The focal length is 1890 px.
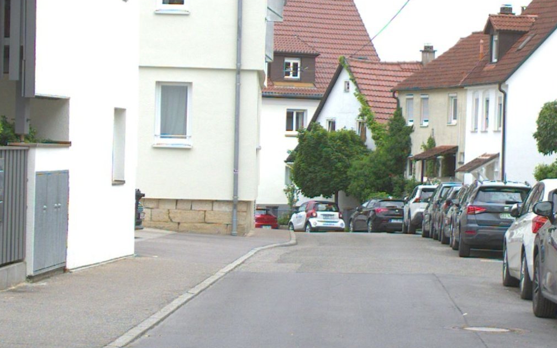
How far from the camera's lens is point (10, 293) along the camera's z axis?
21.2 meters

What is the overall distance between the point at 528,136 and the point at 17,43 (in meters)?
51.3

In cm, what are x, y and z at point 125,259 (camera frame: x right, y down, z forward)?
(-228, 127, 2819)

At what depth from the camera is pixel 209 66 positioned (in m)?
43.2

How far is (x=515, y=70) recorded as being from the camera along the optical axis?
74404 millimetres

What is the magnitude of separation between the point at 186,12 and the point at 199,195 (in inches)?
163

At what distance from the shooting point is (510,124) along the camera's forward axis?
74.4 metres

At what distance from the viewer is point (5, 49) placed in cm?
2296

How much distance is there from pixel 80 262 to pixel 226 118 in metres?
18.8

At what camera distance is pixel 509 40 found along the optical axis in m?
76.8

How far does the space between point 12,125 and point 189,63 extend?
21.8 metres

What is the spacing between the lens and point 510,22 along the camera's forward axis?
2991 inches

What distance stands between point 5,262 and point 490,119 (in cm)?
5803

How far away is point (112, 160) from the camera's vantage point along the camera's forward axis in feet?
88.0

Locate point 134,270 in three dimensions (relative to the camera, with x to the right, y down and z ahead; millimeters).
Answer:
(-2007, 1334, 26301)

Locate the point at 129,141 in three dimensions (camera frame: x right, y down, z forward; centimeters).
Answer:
(-221, -49, 2802)

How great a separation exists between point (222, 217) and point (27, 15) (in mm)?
20879

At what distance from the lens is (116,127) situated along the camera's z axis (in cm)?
2701
